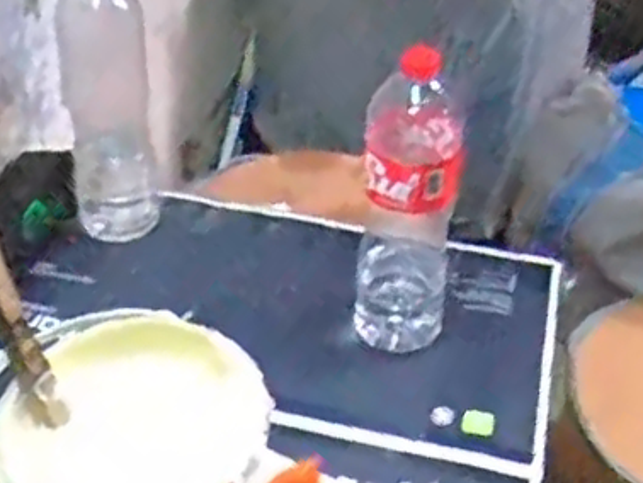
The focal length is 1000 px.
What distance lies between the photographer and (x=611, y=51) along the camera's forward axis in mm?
1731

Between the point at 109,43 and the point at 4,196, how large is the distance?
23.4 centimetres

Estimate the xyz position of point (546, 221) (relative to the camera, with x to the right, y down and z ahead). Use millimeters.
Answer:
(374, -33, 1649)

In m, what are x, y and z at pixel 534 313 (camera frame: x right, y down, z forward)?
(0.233, 0.079, 1.091)

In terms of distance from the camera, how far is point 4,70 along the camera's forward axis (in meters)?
1.124

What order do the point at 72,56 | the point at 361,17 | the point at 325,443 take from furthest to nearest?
the point at 361,17 > the point at 72,56 > the point at 325,443

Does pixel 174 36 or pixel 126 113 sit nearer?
pixel 126 113

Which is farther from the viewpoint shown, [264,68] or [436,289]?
[264,68]

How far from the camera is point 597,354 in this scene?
1.760 meters

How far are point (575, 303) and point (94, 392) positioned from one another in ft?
3.609

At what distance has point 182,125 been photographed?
185.2cm

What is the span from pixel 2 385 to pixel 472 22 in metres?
1.122

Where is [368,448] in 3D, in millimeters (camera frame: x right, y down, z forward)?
(43, 189, 929)

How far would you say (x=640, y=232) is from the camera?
1.537 m

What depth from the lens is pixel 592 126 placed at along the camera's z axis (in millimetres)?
1574

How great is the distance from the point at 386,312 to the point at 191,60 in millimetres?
971

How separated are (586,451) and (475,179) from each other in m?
0.576

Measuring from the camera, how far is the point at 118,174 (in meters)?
1.124

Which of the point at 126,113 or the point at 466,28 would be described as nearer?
the point at 126,113

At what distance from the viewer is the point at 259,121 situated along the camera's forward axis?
1943 mm

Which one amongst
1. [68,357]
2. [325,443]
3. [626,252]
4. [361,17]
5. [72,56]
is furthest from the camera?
[361,17]

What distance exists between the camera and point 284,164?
67.69 inches

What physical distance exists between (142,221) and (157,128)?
0.637m
